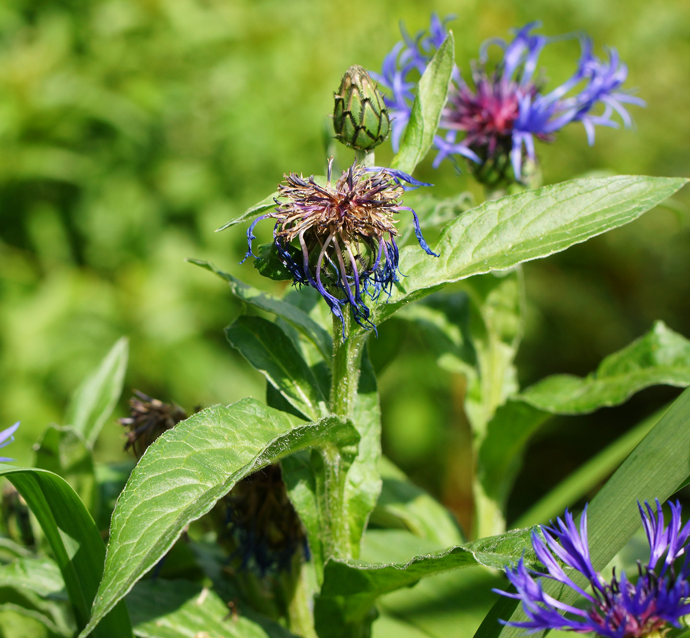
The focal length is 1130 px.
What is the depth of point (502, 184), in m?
0.35
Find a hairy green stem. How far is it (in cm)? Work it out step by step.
Position in the image: (344, 409)
Endpoints: (334, 556), (346, 311)
Span in the image = sqrt((346 - 334)**2 + (556 - 311)**2) = 245 px
True span ~ 5.3 cm
Distance from the camera = focal length * true span / span in the image = 1130 * 5.3 / 245 = 24.4 cm
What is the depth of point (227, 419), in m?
0.23
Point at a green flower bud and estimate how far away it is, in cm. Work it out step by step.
Position in the image: (359, 111)
Endpoints: (353, 64), (365, 150)
Span in the image = sqrt((365 - 353)**2 + (150 - 64)**2) = 87 px
True span ~ 1.8 cm
Distance from the camera = focal length * true span / span in the image = 1130 * 1.8 / 87 = 23.4 cm
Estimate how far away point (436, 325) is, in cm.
35.6
